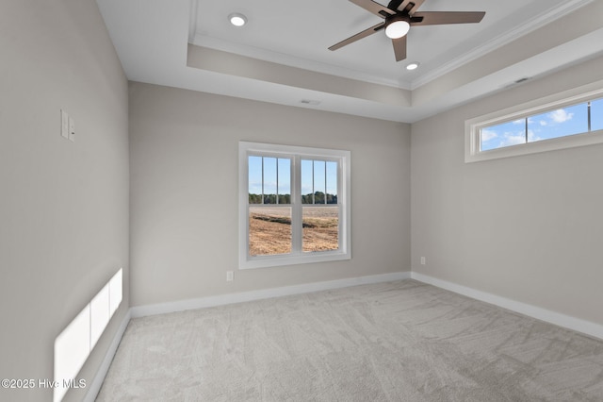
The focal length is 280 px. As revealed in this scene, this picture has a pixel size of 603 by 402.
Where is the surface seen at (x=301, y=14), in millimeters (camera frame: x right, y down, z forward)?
(-4, -1698, 2549)

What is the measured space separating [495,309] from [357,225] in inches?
78.2

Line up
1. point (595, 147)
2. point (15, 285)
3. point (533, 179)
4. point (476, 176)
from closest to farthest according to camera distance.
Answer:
point (15, 285) < point (595, 147) < point (533, 179) < point (476, 176)

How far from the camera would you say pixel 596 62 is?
2.65m

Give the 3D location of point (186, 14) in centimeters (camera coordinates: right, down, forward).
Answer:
(-88, -142, 213)

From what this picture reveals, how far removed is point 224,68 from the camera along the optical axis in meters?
2.97

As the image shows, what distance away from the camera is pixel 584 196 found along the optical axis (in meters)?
2.74

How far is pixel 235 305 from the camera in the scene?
3.46 m

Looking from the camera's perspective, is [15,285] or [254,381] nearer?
[15,285]

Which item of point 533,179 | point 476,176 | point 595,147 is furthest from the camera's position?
point 476,176

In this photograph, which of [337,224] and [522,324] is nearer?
[522,324]

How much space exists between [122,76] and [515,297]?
4.98 metres

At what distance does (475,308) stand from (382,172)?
2.26 metres

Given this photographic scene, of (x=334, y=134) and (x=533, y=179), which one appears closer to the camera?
(x=533, y=179)

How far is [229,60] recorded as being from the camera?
3.00 meters

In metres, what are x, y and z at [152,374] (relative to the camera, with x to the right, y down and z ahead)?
(-1.11, 1.29, 2.08)

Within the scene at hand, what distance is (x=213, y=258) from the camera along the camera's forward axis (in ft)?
11.3

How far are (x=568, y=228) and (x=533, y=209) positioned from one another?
0.36m

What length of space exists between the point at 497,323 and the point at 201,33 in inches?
168

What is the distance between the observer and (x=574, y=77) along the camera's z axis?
2801mm

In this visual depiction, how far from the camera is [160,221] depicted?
3230mm

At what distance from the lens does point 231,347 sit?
245cm

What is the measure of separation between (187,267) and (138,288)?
1.81 ft
